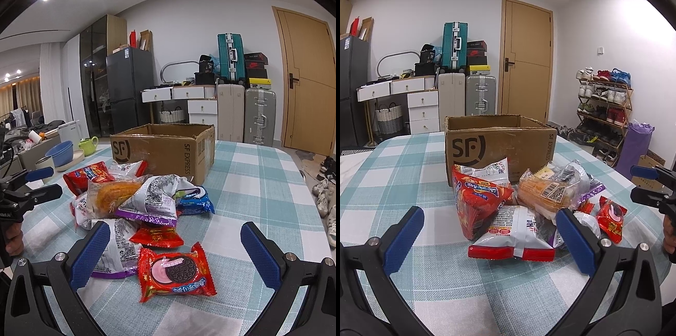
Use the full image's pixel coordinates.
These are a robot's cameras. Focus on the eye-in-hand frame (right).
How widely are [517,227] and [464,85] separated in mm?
2118

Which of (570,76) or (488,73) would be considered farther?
(570,76)

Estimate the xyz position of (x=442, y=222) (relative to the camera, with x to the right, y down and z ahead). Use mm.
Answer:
(-110, 96, 246)

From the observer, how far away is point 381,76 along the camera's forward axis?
157.3cm

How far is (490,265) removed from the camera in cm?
18.9

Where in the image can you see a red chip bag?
(479, 202)

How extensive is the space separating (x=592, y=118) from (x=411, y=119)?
252.7cm

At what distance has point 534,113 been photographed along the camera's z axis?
10.456 ft

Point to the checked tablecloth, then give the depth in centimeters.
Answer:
[396,181], 32.6 centimeters

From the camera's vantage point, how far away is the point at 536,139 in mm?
317

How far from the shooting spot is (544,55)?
2.637m

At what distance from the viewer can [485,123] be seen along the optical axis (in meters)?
0.437

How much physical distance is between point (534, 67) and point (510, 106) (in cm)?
97.3

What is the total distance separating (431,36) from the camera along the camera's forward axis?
1.647m

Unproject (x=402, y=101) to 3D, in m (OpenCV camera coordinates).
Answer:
(-1.506, -0.967, 1.807)

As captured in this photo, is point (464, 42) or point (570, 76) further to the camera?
point (570, 76)

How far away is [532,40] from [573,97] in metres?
1.415

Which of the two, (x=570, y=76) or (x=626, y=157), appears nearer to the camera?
(x=626, y=157)

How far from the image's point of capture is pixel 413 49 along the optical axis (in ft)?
5.338
